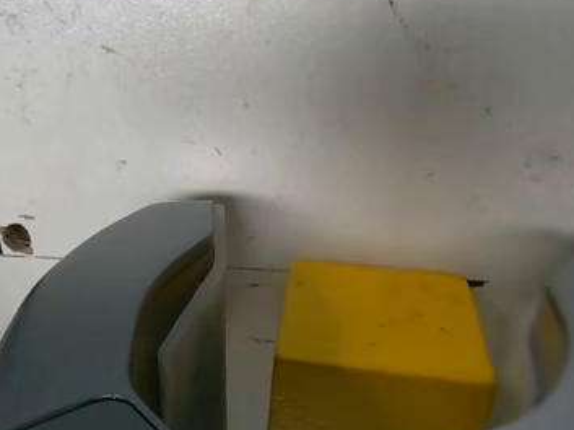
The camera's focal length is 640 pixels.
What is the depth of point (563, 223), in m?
0.130
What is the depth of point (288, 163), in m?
0.134
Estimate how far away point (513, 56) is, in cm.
11.6
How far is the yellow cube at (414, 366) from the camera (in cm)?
10.9
